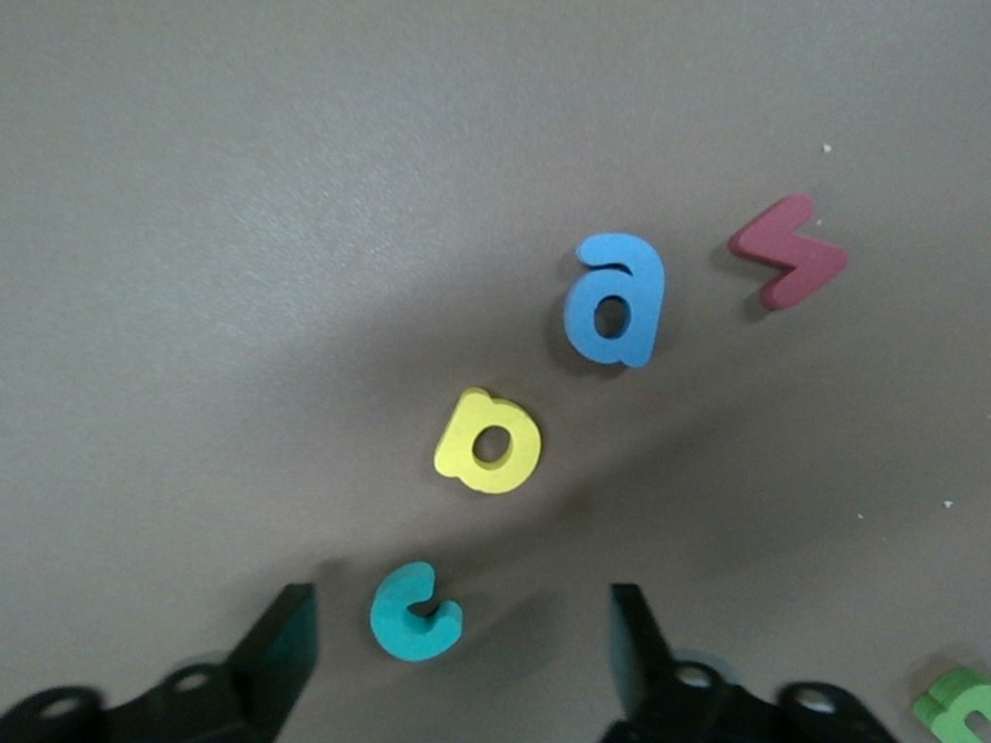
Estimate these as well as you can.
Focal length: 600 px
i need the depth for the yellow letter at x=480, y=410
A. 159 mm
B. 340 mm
A

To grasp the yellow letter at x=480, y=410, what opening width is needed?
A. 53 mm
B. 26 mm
B

